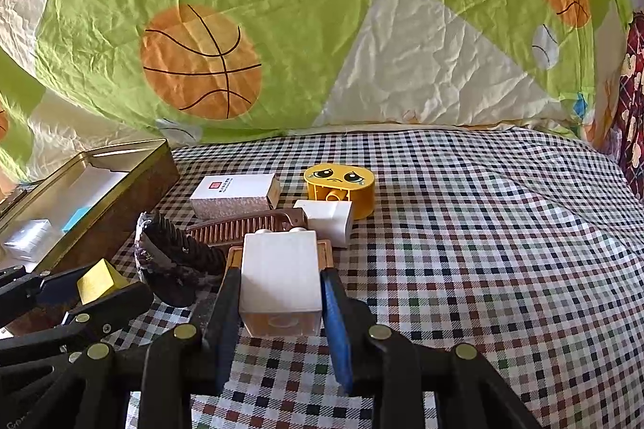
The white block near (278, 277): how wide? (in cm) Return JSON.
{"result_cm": 3.1}
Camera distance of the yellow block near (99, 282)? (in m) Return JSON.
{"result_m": 0.136}
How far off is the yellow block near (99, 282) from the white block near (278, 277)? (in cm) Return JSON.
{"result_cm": 10.3}
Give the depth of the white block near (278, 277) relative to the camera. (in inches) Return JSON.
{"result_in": 4.4}
